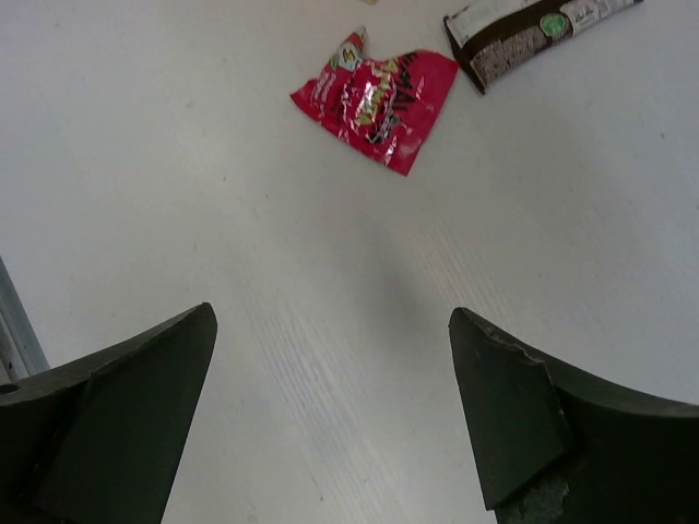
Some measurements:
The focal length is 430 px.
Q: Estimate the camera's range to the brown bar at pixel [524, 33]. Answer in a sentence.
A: Relative to the camera, the brown bar at pixel [524, 33] sits at a depth of 287 millimeters.
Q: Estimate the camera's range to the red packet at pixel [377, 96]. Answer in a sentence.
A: Relative to the camera, the red packet at pixel [377, 96] sits at a depth of 296 millimeters.
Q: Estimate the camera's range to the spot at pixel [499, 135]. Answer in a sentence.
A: Relative to the camera, the spot at pixel [499, 135] sits at a depth of 302 millimeters.
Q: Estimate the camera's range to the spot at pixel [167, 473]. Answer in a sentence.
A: Relative to the camera, the spot at pixel [167, 473] sits at a depth of 113 millimeters.
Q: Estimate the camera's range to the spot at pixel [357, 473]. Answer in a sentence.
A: Relative to the camera, the spot at pixel [357, 473] sits at a depth of 304 millimeters.
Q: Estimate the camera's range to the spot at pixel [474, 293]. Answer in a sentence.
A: Relative to the camera, the spot at pixel [474, 293] sits at a depth of 300 millimeters.
